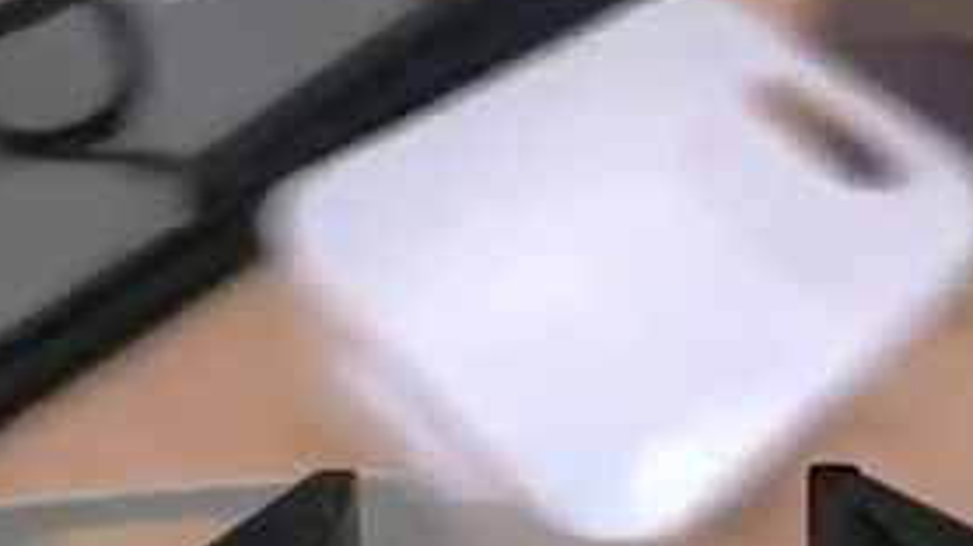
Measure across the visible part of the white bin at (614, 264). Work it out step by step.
Actual size ≈ 13.9 cm
Edge pixels: (467, 95), (789, 446)
Apparent size = √((789 − 467)² + (446 − 95)²) = 476 px
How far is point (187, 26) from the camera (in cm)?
171.7
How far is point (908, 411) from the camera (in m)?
0.394
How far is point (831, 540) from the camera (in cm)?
9.9
